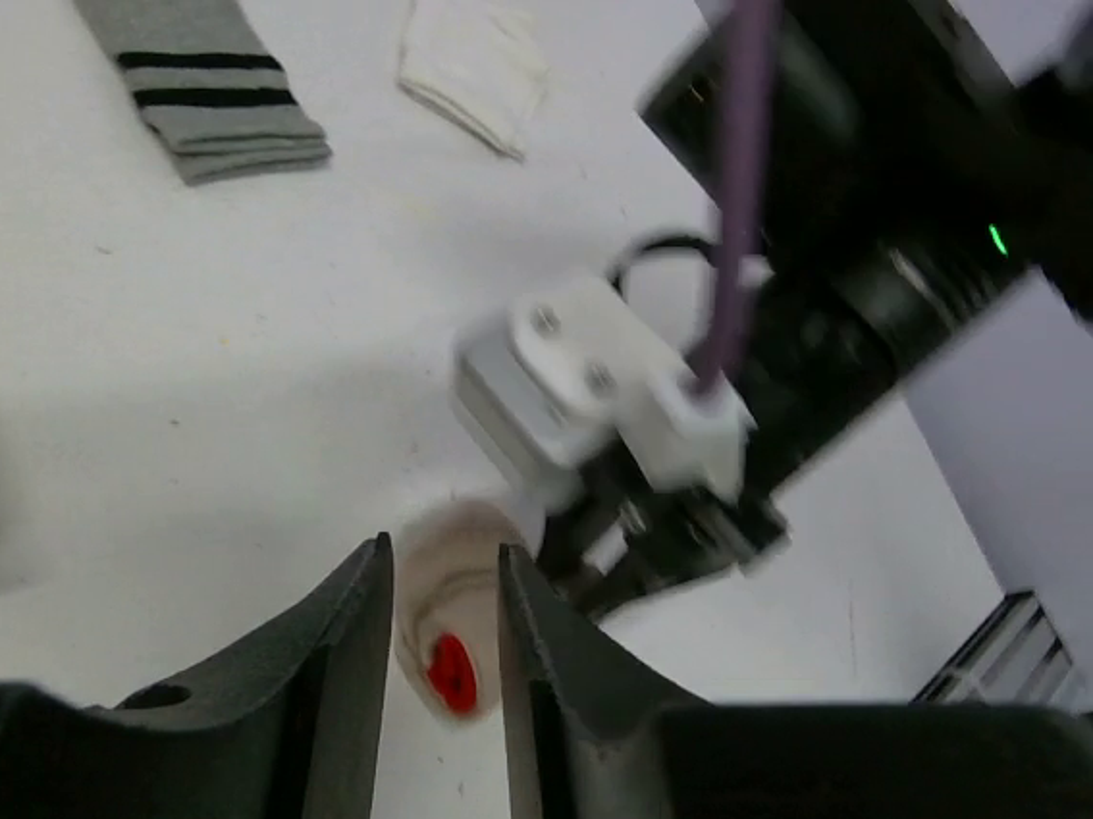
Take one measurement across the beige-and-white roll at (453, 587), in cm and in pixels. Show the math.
Real size ~ 9.5 cm
Edge pixels: (436, 711), (466, 501)
Size in pixels = sqrt((466 - 436)**2 + (711 - 501)**2) = 212 px
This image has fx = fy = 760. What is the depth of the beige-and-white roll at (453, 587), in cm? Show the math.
Distance = focal length * real size / size in pixels = 760 * 9.5 / 212 = 34.1 cm
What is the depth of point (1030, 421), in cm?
61.2
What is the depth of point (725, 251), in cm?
13.5
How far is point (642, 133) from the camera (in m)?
0.562
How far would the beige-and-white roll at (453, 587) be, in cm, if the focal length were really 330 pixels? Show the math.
Distance = focal length * real size / size in pixels = 330 * 9.5 / 212 = 14.8 cm
